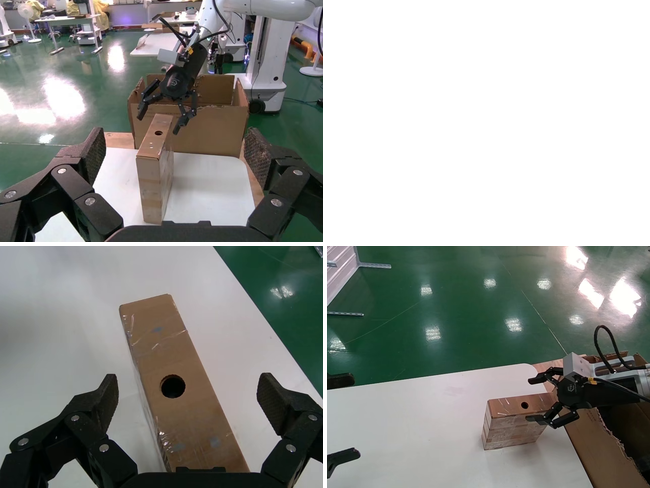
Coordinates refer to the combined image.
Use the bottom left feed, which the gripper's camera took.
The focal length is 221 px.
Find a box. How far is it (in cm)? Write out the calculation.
Pixel: (177, 392)
Edges: (145, 405), (207, 378)
Apparent span = √((207 − 145)² + (405 − 378)²) = 68 px
Real span ≈ 5.0 cm
Distance from the camera = focal length × real span / apparent span = 221 × 5.0 / 68 = 16.2 cm
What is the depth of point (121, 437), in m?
0.380
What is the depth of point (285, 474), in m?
0.070
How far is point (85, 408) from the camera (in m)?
0.107
